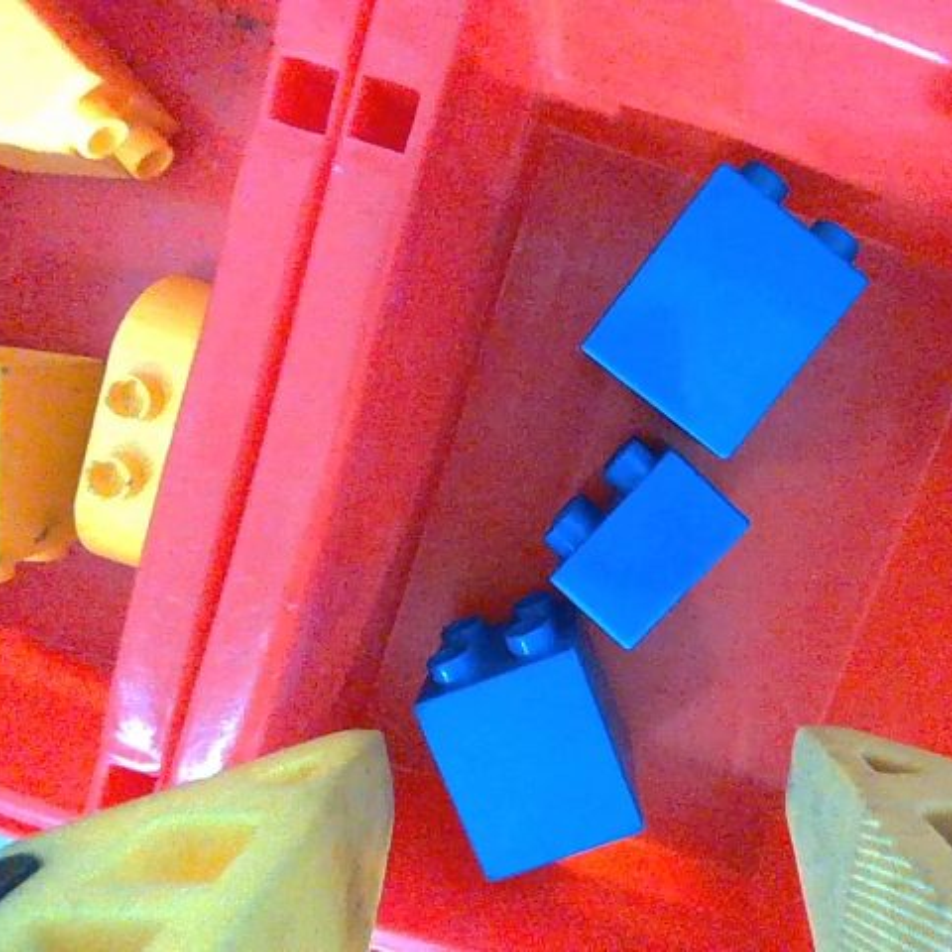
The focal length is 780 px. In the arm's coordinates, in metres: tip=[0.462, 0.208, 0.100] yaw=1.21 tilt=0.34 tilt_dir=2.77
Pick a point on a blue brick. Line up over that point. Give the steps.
Blue brick: pixel (635, 556)
Spot straight below the gripper: (585, 644)
Gap right in the picture ≈ 0.009 m
Gap up in the picture ≈ 0.016 m
Picture right, in the arm's axes = (cos(yaw), sin(yaw)) = (cos(1.21), sin(1.21)) = (0.353, 0.936)
Picture up, in the arm's axes = (-sin(yaw), cos(yaw)) = (-0.936, 0.353)
Move = gap right × picture right + gap up × picture up = 0.009 × (0.353, 0.936) + 0.016 × (-0.936, 0.353) = (-0.012, 0.014) m
Goal = tip + move = (0.462, 0.208) + (-0.012, 0.014) = (0.450, 0.222) m
Length of the move = √((-0.012)² + 0.014²) = 0.018 m
Lined up before moving (within 0.02 m)? 0.018 < 0.02, so yes
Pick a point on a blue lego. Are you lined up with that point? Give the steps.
Blue lego: pixel (736, 296)
Spot straight below the gripper: (585, 644)
Gap right in the picture ≈ 0.026 m
Gap up in the picture ≈ 0.060 m
Picture right, in the arm's axes = (cos(yaw), sin(yaw)) = (cos(1.21), sin(1.21)) = (0.353, 0.936)
Picture up, in the arm's axes = (-sin(yaw), cos(yaw)) = (-0.936, 0.353)
Move = gap right × picture right + gap up × picture up = 0.026 × (0.353, 0.936) + 0.060 × (-0.936, 0.353) = (-0.047, 0.046) m
Goal = tip + move = (0.462, 0.208) + (-0.047, 0.046) = (0.415, 0.254) m
Length of the move = √((-0.047)² + 0.046²) = 0.066 m
Lined up (within 0.02 m)? 0.066 ≥ 0.02, so no
